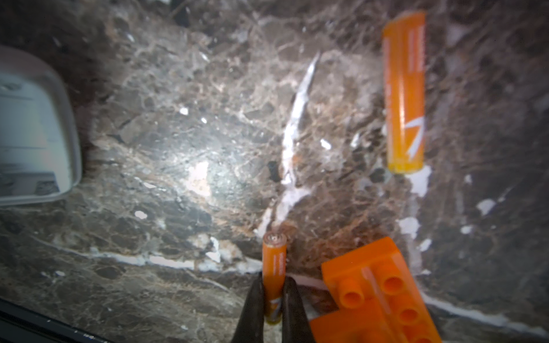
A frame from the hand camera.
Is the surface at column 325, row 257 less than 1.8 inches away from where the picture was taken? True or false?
false
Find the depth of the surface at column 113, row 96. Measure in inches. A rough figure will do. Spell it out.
three inches
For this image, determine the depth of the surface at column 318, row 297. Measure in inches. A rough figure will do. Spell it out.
four inches
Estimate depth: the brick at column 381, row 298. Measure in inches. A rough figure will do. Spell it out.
three inches
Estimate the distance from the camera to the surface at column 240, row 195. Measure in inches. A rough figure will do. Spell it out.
three inches
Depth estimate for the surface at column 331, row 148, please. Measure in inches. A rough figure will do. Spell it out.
three inches
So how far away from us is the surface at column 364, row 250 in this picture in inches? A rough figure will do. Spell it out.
three inches
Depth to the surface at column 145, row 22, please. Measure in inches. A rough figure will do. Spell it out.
three inches
